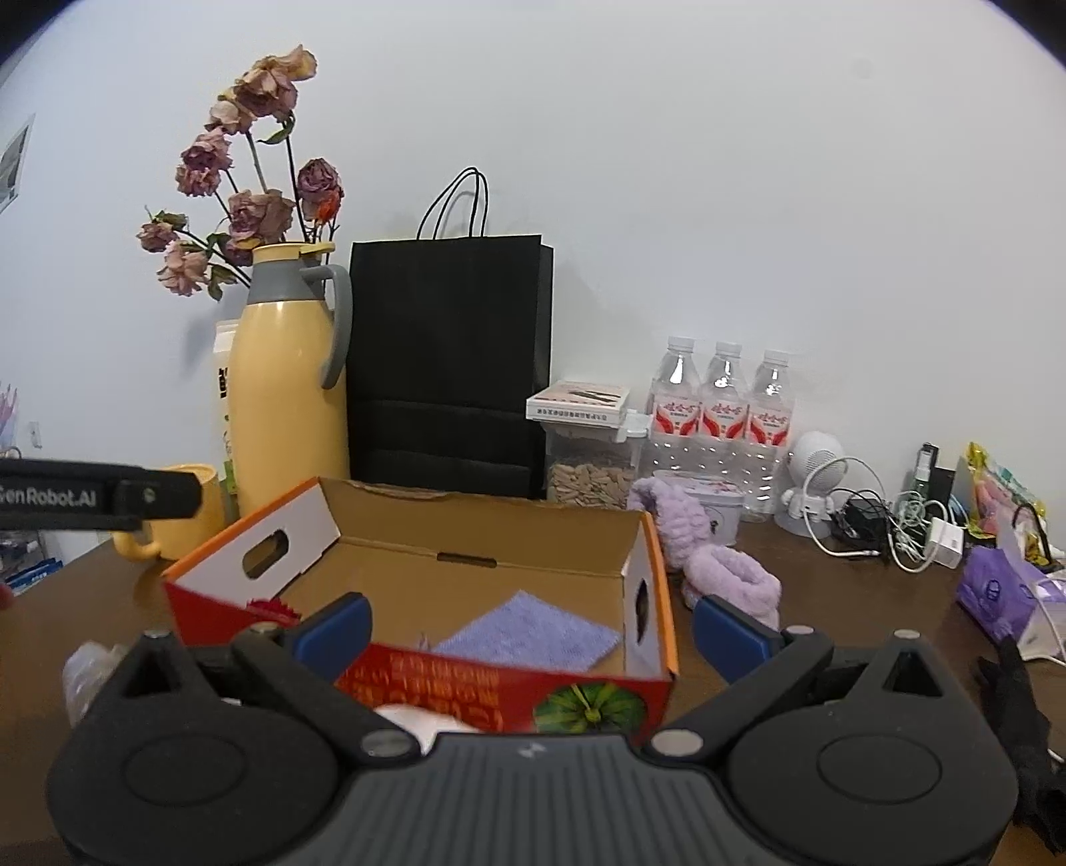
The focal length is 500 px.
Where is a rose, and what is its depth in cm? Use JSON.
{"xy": [183, 272], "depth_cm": 46.3}
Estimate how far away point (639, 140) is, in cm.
53.2
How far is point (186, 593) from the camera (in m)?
0.26
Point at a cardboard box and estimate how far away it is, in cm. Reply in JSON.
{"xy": [434, 560], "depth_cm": 47.2}
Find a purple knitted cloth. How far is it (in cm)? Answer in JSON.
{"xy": [527, 633], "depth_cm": 35.9}
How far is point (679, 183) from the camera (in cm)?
54.3
